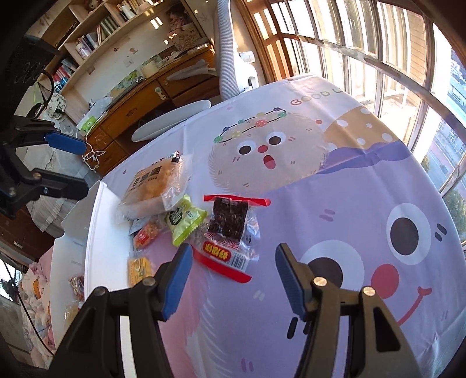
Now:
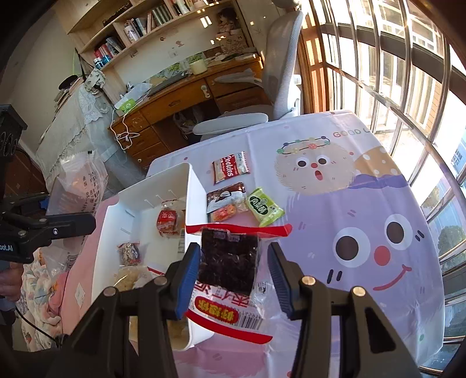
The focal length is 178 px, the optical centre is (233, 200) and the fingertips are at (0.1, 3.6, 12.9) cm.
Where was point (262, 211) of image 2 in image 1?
[177, 220]
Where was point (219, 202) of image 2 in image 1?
[139, 220]
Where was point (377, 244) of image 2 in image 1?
[377, 263]
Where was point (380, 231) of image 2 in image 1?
[381, 238]
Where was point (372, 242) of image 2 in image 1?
[367, 261]
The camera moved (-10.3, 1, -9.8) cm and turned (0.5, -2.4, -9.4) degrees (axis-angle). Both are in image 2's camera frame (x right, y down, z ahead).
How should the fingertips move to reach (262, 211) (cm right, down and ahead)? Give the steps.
Match in image 1: (177, 220)
Lens distortion: small
Corrected for the turn = (177, 220) rotated by (-0.5, 2.4, 9.4) degrees = (182, 213)
Parallax in x = 182 − 262 = -80 px
Pixels from centre = 182 − 233 = -51 px
Depth = (focal length × move right − pixels from centre × move ahead) / parallax = (178 × (-10.3) − (-51) × (-9.8)) / (-80) = (-1833.4 − 499.8) / (-80) = -2333.2 / (-80) = 29.2 cm
Right of the camera = (x − centre x) × depth / focal length = (262 − 233) × 29.2 / 178 = 4.8 cm
Down from the camera = (y − centre y) × depth / focal length = (211 − 200) × 29.2 / 178 = 1.8 cm
From the fingertips = (right, down, depth) − fingertips = (4.8, 1.8, 29.2) − (0.1, 3.6, 12.9) = (4.7, -1.8, 16.3) cm
Between the fingers? no
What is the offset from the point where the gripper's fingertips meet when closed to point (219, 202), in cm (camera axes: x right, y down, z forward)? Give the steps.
Match in image 1: (139, 220)
Lens distortion: too large to triangulate
Depth ≈ 34.0 cm
Right of the camera = (x − centre x) × depth / focal length = (219 − 233) × 34.0 / 178 = -2.7 cm
Down from the camera = (y − centre y) × depth / focal length = (202 − 200) × 34.0 / 178 = 0.4 cm
From the fingertips = (right, down, depth) − fingertips = (-2.7, 0.4, 34.0) − (0.1, 3.6, 12.9) = (-2.8, -3.2, 21.1) cm
Between the fingers? no
